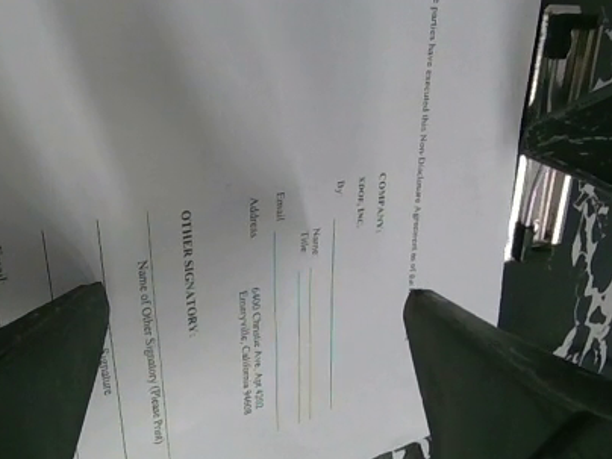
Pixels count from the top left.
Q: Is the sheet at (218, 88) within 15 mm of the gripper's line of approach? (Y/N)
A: N
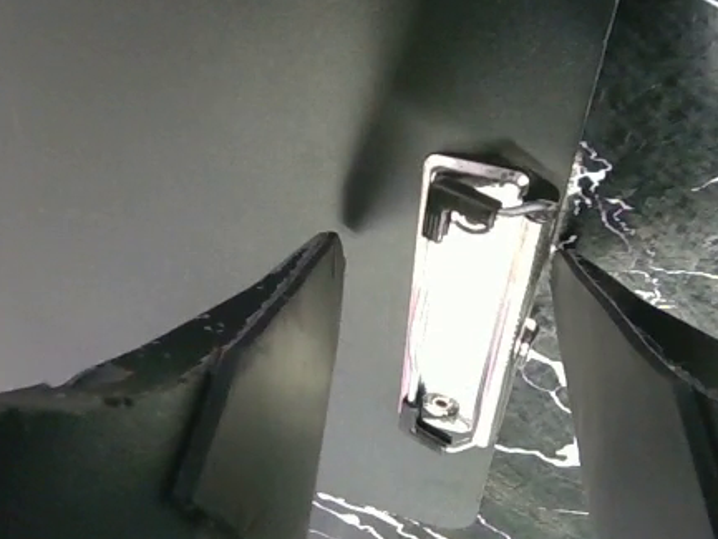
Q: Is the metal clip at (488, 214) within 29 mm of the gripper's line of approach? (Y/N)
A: Y
